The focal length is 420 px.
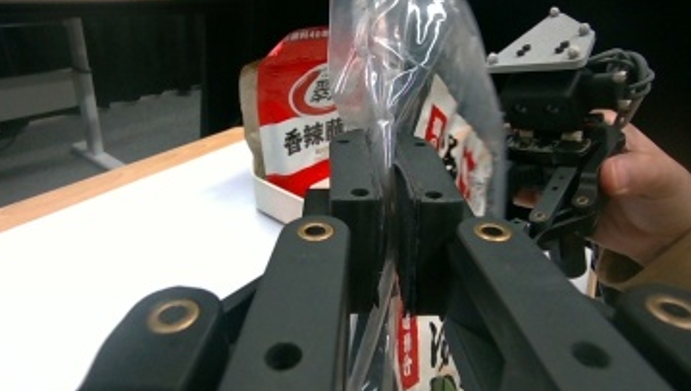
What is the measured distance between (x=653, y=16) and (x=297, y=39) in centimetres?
66.3

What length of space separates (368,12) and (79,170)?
6.469 ft

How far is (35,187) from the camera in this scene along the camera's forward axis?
159.4 centimetres

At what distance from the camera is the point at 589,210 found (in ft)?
0.686

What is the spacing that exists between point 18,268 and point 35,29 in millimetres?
1871

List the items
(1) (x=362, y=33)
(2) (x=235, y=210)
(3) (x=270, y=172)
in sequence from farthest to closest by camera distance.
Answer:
(2) (x=235, y=210)
(3) (x=270, y=172)
(1) (x=362, y=33)

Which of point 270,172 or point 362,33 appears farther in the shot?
point 270,172

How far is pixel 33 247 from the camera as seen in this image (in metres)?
0.393

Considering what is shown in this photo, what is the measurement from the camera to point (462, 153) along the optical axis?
14.1cm

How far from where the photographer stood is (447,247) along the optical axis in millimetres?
83

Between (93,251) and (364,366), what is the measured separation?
388 mm

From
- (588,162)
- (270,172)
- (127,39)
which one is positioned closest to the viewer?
(588,162)

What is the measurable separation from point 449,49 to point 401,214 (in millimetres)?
66

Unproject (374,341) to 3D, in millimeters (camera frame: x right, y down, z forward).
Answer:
(7, 35, 99)

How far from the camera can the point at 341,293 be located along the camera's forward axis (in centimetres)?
6.2

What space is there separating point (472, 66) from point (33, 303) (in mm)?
381

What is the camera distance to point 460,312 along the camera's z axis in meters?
0.080

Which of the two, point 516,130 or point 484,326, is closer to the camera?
point 484,326

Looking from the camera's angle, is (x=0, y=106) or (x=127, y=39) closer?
(x=0, y=106)

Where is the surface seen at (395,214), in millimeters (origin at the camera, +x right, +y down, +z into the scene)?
(12, 4, 97)

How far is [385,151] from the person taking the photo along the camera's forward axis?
0.347 ft

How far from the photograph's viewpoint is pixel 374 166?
0.101m

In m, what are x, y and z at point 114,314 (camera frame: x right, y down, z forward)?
(-0.188, 0.097, 0.341)
